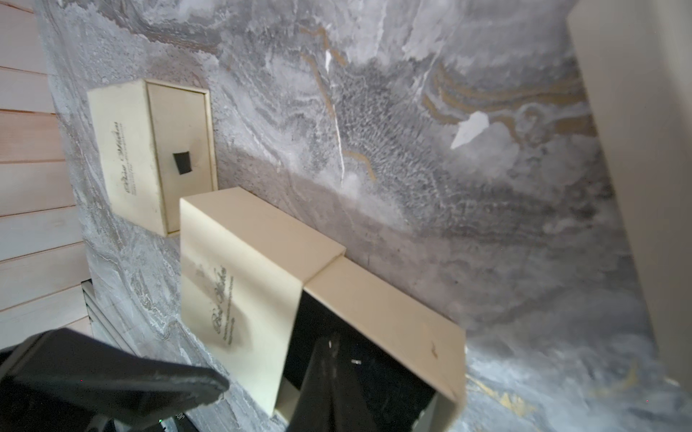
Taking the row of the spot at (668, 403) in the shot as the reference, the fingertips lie above it.
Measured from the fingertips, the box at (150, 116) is 0.138 metres away.
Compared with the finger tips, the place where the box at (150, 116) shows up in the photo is higher.
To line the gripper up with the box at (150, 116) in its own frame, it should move 0.094 metres to the left and 0.074 metres up.
